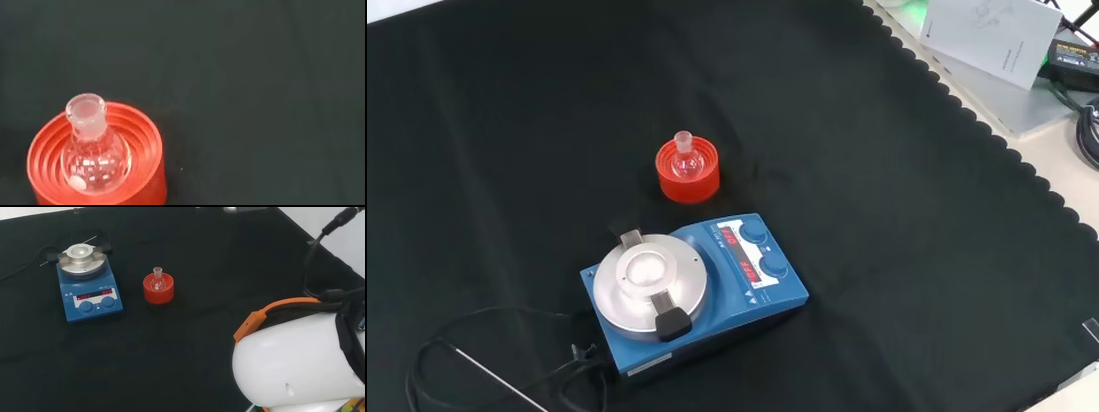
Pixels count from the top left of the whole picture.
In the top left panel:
[request] length the round-bottom flask @ <95, 155> please
I need it in cm. Round it. Reply in plain English.
[reply] Estimated 7 centimeters.
[request] Would you mind estimating how wide the round-bottom flask @ <95, 155> is, in cm? Round it. Reply in plain English.
[reply] Approximately 4 centimeters.
[request] Find the depth of the round-bottom flask @ <95, 155>. I need it in cm. Round it. Reply in plain English.
[reply] It's about 46 centimeters away.
